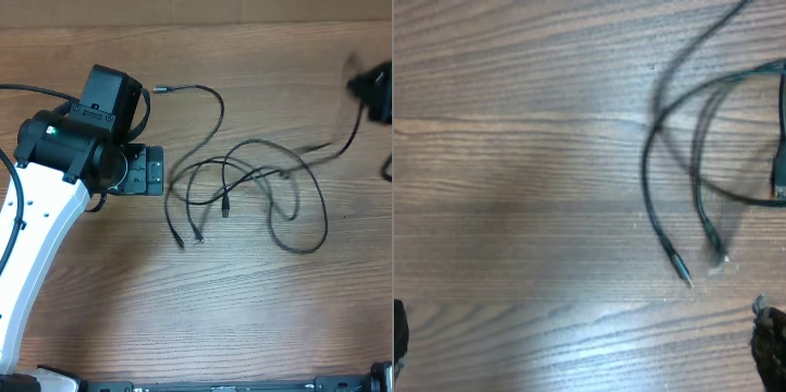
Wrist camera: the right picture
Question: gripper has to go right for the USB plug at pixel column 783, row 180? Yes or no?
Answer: Yes.

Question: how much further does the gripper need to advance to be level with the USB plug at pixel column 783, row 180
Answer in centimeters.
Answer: 19.9

